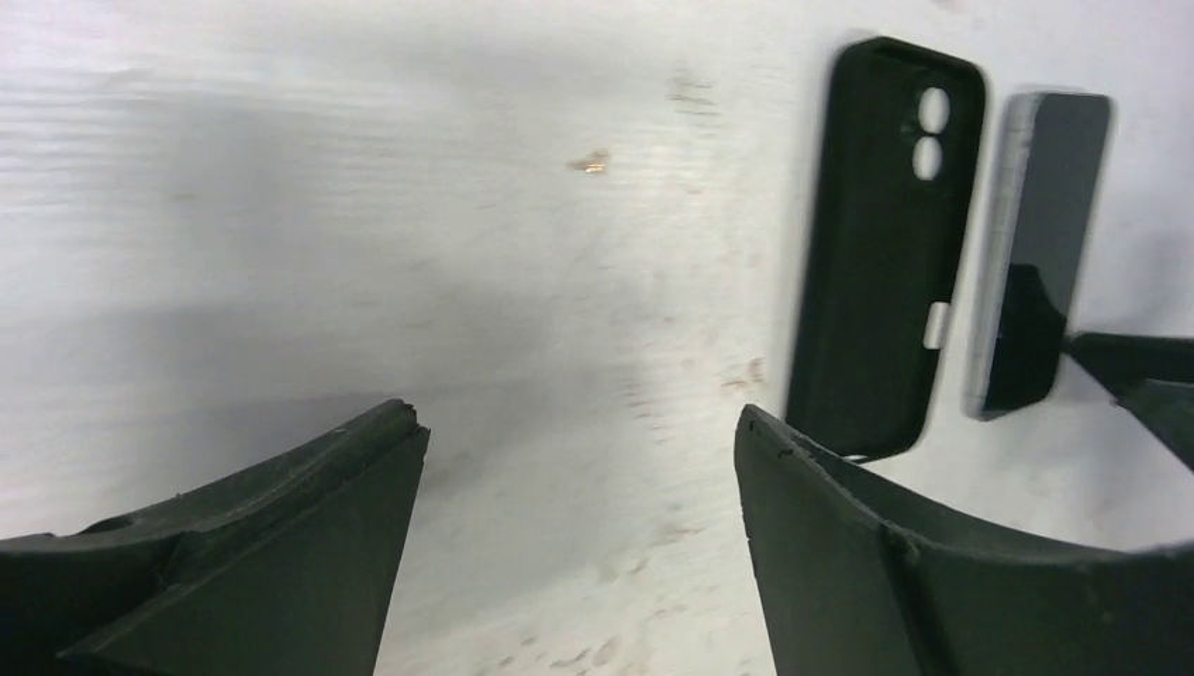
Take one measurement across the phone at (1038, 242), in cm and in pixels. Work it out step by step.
Physical size: about 14.4 cm
Endpoints: (1012, 410), (1062, 94)
Size in the image = sqrt((1062 - 1012)^2 + (410 - 94)^2) = 320 px
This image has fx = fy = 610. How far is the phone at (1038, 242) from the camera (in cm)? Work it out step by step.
Distance = focal length * physical size / size in the image = 610 * 14.4 / 320 = 27.4 cm
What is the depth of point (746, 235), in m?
0.199
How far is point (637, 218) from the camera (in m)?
0.177
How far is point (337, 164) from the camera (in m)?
0.137
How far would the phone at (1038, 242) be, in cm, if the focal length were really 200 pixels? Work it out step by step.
Distance = focal length * physical size / size in the image = 200 * 14.4 / 320 = 9.0 cm
